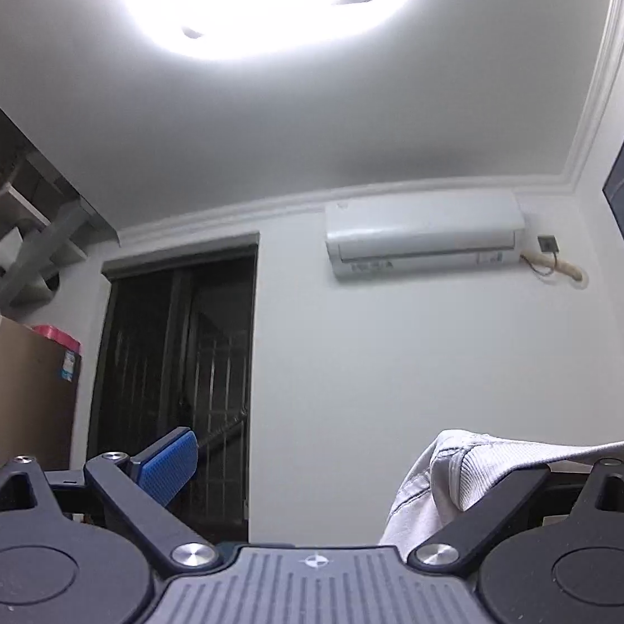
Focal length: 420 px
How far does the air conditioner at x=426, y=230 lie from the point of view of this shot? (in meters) ~1.481 m
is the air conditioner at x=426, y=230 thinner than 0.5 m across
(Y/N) Y
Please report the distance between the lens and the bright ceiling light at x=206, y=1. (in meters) ~0.956 m
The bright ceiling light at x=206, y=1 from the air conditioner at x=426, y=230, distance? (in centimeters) ~112.6 cm
